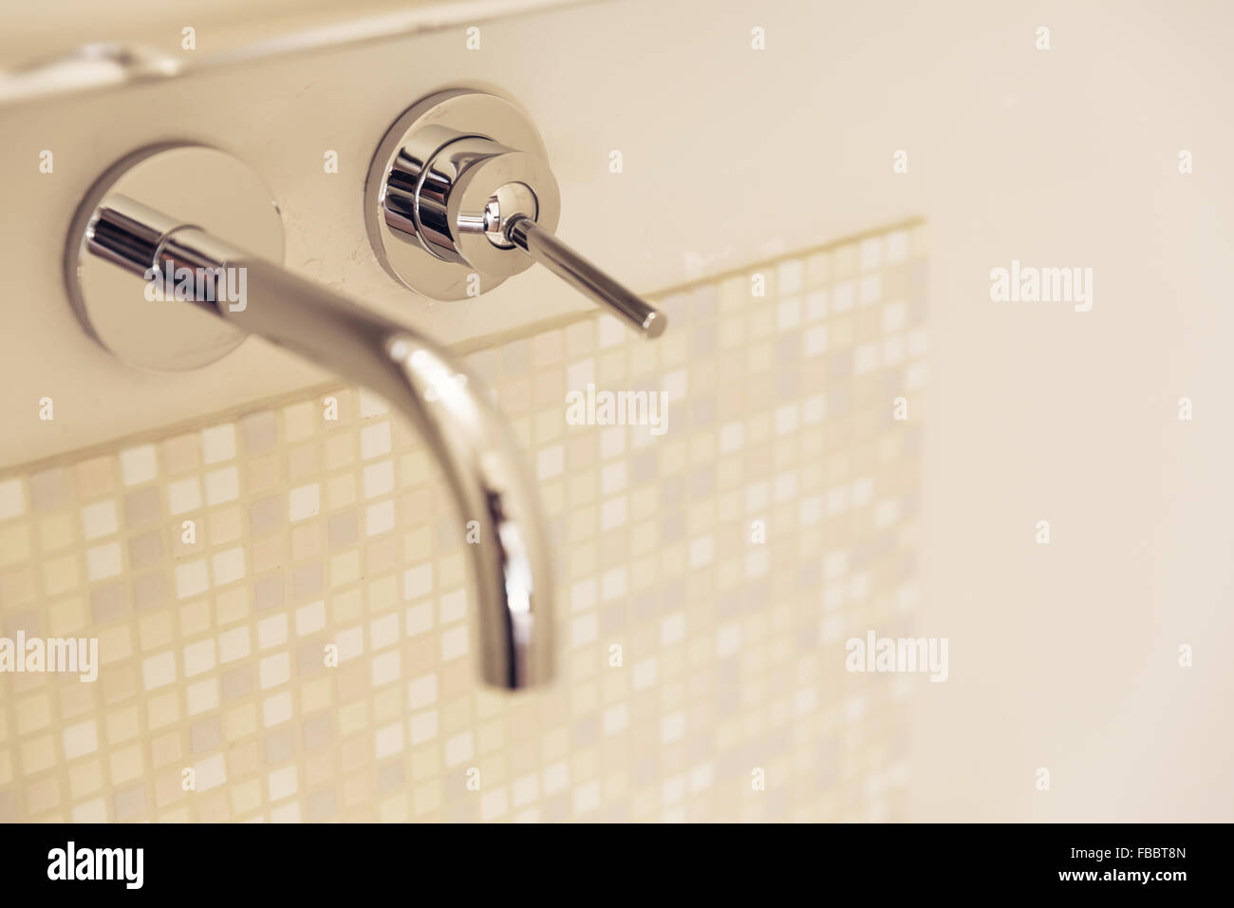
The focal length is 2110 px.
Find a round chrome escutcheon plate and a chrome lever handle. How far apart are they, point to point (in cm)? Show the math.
Round chrome escutcheon plate: pixel (185, 201), depth ≈ 64.6 cm
Chrome lever handle: pixel (476, 206), depth ≈ 67.4 cm
Offset across the image ≈ 8.7 cm
Depth offset = 67.4 − 64.6 = 2.8 cm
Total distance = √(offset across the image² + depth offset²) = √(8.7² + 2.8²) = 9.1 cm
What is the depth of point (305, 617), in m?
0.737
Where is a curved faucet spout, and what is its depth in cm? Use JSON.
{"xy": [418, 401], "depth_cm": 53.3}
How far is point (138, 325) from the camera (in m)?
0.650
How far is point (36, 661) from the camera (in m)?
0.676
